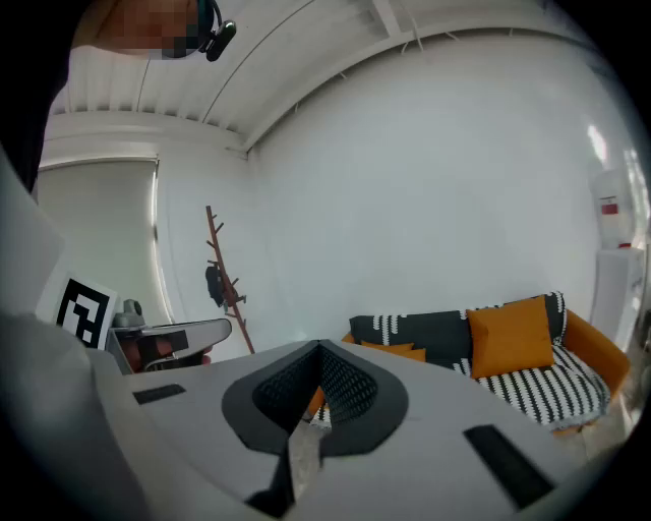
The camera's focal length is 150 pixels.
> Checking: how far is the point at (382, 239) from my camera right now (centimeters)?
95.8
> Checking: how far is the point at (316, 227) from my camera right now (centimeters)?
122.4
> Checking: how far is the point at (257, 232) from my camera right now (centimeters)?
145.3
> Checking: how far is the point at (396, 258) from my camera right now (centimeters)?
92.7
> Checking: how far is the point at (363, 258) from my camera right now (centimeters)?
104.7
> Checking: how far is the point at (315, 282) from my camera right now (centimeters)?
129.4
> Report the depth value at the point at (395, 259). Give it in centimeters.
93.1
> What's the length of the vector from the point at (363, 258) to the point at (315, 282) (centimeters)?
46.8
